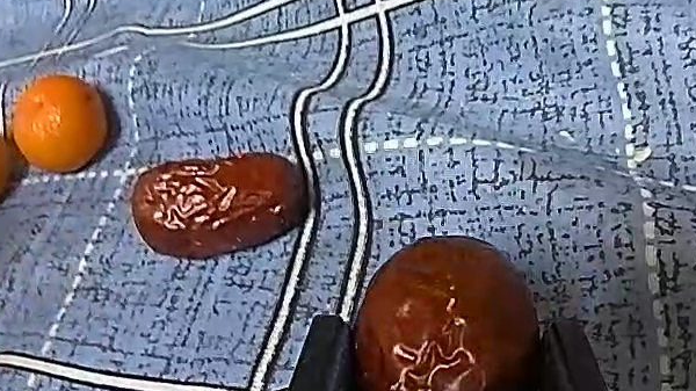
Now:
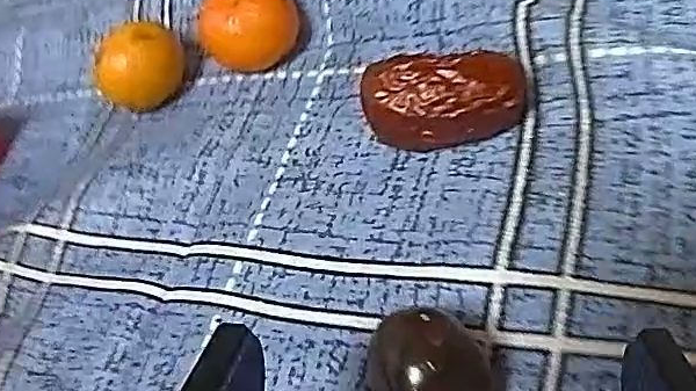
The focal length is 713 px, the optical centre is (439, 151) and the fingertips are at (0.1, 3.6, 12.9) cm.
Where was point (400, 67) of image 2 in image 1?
[164, 177]
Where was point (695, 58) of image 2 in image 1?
[472, 149]
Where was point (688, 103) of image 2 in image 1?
[463, 201]
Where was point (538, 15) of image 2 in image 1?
[316, 107]
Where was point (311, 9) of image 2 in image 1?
[119, 105]
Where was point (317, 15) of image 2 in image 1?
[124, 111]
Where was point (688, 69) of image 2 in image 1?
[462, 162]
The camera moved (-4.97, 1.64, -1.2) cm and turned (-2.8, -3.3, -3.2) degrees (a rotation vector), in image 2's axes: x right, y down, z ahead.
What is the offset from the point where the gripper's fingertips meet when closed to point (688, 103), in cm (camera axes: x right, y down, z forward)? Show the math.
In image 1: (463, 201)
Lens distortion: small
With the camera's turn undone = (463, 201) rotated by (2.8, 3.3, 3.2) degrees = (502, 169)
Shift in x = 502 - 688 = -186 px
Pixels from centre = 502 - 439 = 63 px
Depth = (focal length · move right - pixels from centre · move ahead) / shift = (713 · (-4.97) - 63 · (-1.2)) / (-186) = (-3543.61 - (-75.6)) / (-186) = -3468.01 / (-186) = 18.6 cm
Right of the camera ≈ 6.8 cm
Down from the camera ≈ -1.3 cm
From the fingertips = (right, down, depth) - fingertips = (6.8, -1.3, 18.6) - (0.1, 3.6, 12.9) = (6.7, -4.9, 5.7) cm
Would the fingertips close on that exact spot? no
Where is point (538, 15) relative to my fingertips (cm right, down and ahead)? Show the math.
In image 1: (316, 107)
Lens distortion: small
With the camera's turn undone = (316, 107) rotated by (2.8, 3.3, 3.2) degrees = (361, 67)
Shift in x = 361 - 538 = -177 px
Pixels from centre = 361 - 439 = -78 px
Depth = (focal length · move right - pixels from centre · move ahead) / shift = (713 · (-4.97) - (-78) · (-1.2)) / (-177) = (-3543.61 - 93.6) / (-177) = -3637.21 / (-177) = 20.5 cm
Right of the camera = (x - centre x) · depth / focal length = (538 - 439) · 20.5 / 713 = 2.8 cm
Down from the camera = (y - centre y) · depth / focal length = (15 - 151) · 20.5 / 713 = -3.9 cm
From the fingertips = (right, down, depth) - fingertips = (2.8, -3.9, 20.5) - (0.1, 3.6, 12.9) = (2.7, -7.5, 7.6) cm
Would the fingertips close on that exact spot? no
